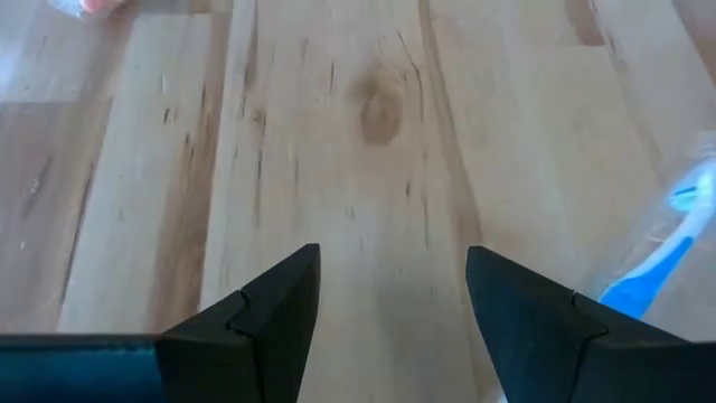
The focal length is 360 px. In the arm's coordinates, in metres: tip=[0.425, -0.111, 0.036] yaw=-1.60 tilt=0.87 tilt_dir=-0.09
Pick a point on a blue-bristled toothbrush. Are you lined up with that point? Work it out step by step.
Blue-bristled toothbrush: pixel (656, 263)
Spot straight below the gripper: (387, 284)
Offset right in the image ~ 0.084 m
Offset up in the image ~ 0.002 m
Image right, in the arm's axes = (cos(yaw), sin(yaw)) = (cos(-1.60), sin(-1.60)) = (-0.029, -1.000)
Image up, in the arm's axes = (-sin(yaw), cos(yaw)) = (1.000, -0.029)
Move = offset right * image right + offset up * image up = 0.084 * (-0.029, -1.000) + 0.002 * (1.000, -0.029) = (0.000, -0.084) m
New position = tip + move = (0.425, -0.111) + (0.000, -0.084) = (0.425, -0.195) m
Length of the move = sqrt(0.000**2 + (-0.084)**2) = 0.084 m
Lined up (within 0.02 m)? 0.084 >= 0.02, so no
